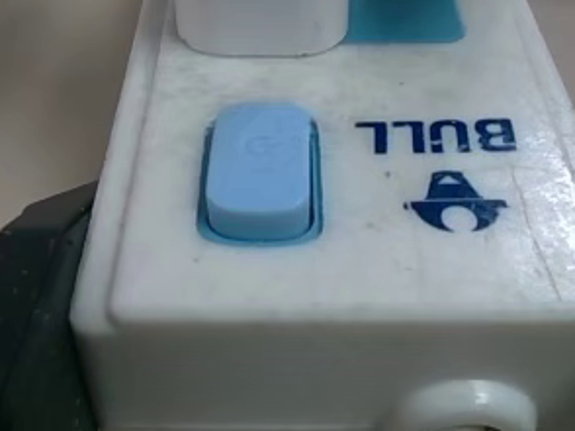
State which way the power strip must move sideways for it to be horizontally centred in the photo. Left.
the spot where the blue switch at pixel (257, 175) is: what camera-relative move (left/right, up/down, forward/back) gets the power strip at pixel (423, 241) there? Left: 1.6 cm, up: 0.7 cm, forward: 0.2 cm.
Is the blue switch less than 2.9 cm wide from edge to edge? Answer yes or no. Yes.
